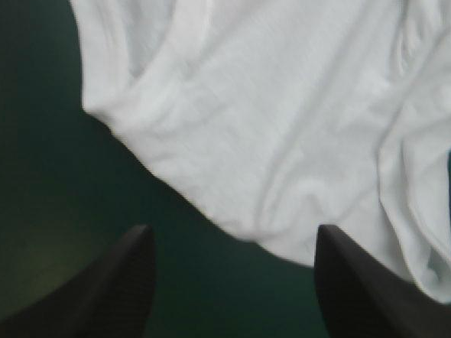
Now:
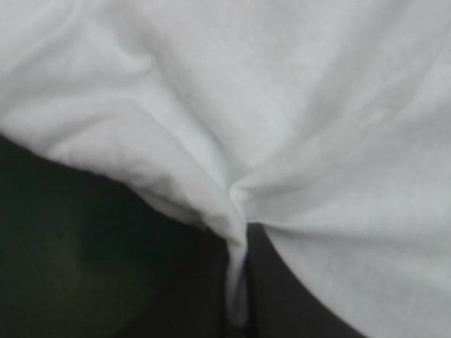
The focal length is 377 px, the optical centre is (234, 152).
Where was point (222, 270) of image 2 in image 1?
on the gripper
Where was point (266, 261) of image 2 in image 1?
on the gripper
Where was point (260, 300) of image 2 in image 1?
on the gripper
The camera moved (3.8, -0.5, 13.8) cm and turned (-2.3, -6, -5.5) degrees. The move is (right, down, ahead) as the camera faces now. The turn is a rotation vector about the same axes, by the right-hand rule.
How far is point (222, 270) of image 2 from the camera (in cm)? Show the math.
Match in image 1: it moves with the camera, so can't triangulate
Estimated depth ≈ 9.0 cm
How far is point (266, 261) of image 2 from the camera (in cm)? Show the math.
Match in image 1: it moves with the camera, so can't triangulate
Estimated depth ≈ 9.2 cm
